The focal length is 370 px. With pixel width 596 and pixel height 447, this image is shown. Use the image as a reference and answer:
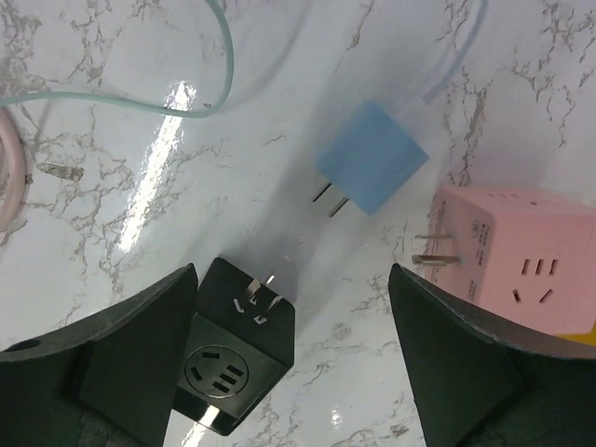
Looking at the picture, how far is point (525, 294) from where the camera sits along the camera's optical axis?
162 millimetres

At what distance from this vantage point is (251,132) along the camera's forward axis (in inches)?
7.83

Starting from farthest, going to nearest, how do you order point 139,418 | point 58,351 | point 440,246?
1. point 440,246
2. point 139,418
3. point 58,351

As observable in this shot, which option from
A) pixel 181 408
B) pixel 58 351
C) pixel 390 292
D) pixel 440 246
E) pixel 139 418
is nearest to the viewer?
pixel 58 351

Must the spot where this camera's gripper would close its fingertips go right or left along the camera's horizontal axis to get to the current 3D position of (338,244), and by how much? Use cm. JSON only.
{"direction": "right", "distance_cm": 2.7}

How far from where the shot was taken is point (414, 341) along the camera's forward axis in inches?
4.58

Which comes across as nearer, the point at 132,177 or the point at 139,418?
the point at 139,418

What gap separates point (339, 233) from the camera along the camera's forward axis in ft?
0.713

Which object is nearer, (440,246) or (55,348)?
(55,348)

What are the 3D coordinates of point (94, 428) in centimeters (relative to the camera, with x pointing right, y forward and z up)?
(-4.2, 7.5, -4.3)

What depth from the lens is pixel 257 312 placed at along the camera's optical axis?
19.6 centimetres

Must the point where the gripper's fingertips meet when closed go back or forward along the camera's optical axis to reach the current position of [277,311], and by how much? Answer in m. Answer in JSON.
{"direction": "forward", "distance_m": 0.062}

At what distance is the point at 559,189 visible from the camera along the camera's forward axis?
20.8 centimetres

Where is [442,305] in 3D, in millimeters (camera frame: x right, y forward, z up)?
(40, 99, -22)

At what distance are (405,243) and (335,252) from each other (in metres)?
0.042

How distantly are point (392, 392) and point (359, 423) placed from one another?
0.035m

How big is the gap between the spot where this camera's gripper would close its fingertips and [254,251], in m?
0.076

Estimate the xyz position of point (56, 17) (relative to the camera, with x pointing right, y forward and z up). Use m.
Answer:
(-0.121, 0.181, 0.104)

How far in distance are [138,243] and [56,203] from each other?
0.170 feet

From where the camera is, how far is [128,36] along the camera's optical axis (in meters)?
0.184

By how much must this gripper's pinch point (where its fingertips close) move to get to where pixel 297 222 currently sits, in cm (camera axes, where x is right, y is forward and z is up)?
(0.3, 6.6, 2.2)

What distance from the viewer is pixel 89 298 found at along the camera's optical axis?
0.762ft

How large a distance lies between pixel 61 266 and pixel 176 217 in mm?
82

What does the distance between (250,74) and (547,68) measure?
0.155 metres

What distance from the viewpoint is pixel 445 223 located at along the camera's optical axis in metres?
0.201

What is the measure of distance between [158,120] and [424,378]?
0.176 meters
